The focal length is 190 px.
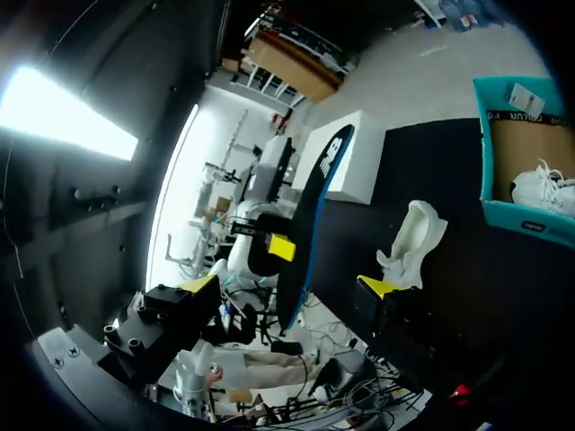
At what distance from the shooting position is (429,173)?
1.387ft

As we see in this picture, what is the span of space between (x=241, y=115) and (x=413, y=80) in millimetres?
4391

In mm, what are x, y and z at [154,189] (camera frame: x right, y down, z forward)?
(-3518, -597, 4035)

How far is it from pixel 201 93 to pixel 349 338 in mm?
5893

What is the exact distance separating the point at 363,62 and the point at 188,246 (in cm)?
574.5

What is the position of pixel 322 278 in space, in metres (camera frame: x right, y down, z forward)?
(0.134, 0.267, 0.719)

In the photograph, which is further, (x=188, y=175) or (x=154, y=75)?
(x=188, y=175)

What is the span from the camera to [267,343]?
238.4 cm

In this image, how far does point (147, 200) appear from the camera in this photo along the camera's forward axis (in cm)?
399.5

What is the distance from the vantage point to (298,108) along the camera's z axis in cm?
450.2

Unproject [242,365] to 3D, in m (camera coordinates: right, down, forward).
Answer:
(-0.325, 1.063, 0.964)

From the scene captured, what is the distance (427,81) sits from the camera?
1150mm

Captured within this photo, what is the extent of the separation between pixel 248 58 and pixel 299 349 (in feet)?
16.15

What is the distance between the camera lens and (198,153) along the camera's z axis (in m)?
4.40

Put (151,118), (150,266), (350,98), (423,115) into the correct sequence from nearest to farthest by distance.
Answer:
(423,115) < (350,98) < (151,118) < (150,266)

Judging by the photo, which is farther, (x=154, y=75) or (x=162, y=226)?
(x=162, y=226)

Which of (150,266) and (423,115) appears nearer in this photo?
(423,115)

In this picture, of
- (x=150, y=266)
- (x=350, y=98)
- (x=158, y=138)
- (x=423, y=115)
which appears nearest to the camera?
(x=423, y=115)

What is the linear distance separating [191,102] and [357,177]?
17.138ft

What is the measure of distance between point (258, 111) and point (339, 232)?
5068 millimetres

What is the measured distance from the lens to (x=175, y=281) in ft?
14.99

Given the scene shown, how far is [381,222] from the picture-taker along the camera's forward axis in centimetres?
54.8

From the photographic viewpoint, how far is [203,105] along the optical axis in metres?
4.20
